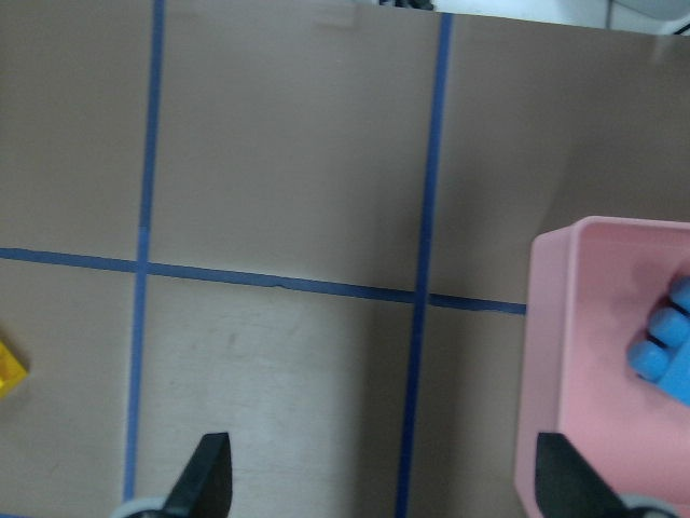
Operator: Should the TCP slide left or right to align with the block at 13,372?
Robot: left
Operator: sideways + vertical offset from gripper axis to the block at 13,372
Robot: 30.3cm left; 6.9cm down
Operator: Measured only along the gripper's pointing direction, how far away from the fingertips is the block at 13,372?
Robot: 26.1cm
